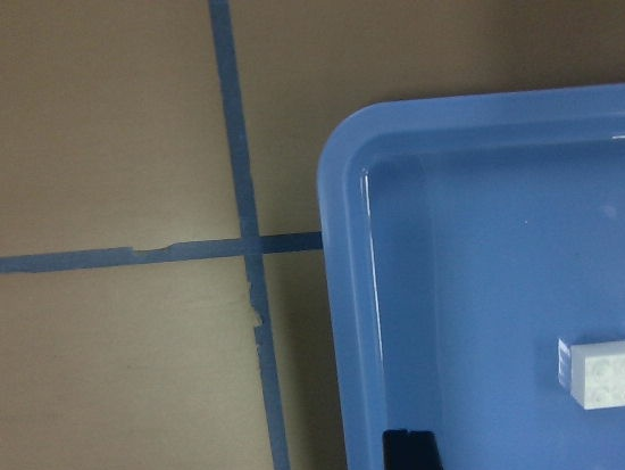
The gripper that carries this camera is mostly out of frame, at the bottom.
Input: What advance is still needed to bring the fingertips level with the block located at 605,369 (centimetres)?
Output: About 13.0 centimetres.
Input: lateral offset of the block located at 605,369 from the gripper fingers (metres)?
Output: Should be 0.118 metres right.
